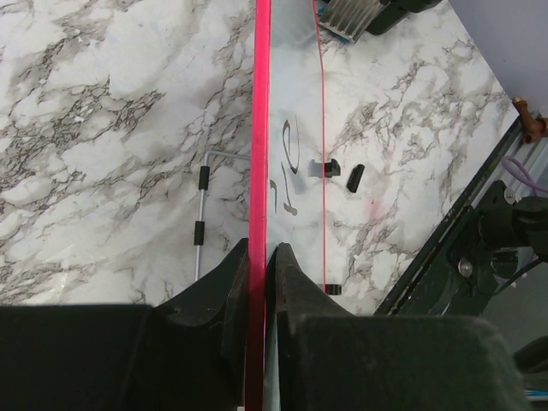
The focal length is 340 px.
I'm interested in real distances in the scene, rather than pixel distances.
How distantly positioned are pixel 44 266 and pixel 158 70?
233 mm

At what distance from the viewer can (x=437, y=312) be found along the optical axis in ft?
1.609

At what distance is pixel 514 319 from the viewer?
1.820 ft

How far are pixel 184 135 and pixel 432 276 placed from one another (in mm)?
402

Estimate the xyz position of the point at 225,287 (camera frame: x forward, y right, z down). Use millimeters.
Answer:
(93, -14, 22)

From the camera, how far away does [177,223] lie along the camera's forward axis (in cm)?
35.8

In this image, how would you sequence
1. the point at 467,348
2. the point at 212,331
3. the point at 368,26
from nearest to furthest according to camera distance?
the point at 467,348, the point at 212,331, the point at 368,26

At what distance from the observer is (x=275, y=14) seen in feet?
0.461

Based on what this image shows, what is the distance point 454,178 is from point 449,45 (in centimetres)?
24.8

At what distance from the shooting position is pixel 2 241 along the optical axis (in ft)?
0.963

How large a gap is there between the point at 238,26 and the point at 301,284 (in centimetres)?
41.8

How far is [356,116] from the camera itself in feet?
1.579

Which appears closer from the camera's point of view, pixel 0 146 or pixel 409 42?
pixel 0 146

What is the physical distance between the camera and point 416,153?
0.521m

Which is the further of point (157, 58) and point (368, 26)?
point (368, 26)

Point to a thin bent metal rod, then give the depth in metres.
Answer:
(201, 205), 0.369 metres

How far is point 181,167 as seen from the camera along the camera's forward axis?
1.208ft

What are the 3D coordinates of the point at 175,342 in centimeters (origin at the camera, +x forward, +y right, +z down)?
(4.5, -1.4, 1.8)
